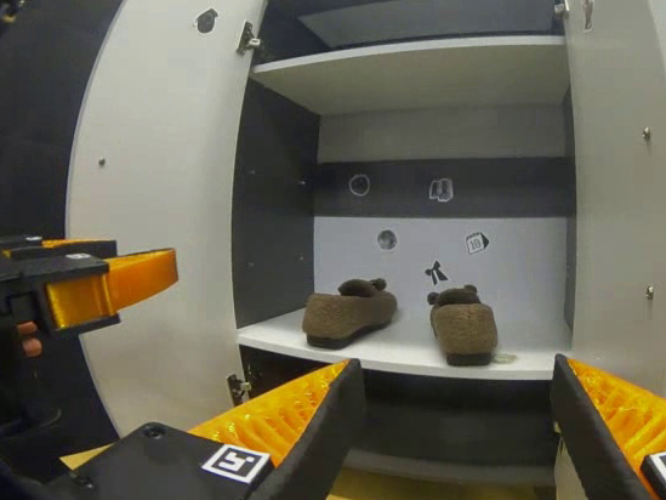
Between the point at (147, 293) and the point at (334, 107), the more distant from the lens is the point at (334, 107).
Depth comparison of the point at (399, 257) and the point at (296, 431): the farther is the point at (399, 257).
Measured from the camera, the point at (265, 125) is 66.2 centimeters away.
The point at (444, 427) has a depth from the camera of 58.8 centimeters.
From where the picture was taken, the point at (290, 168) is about 76.1 centimeters away.
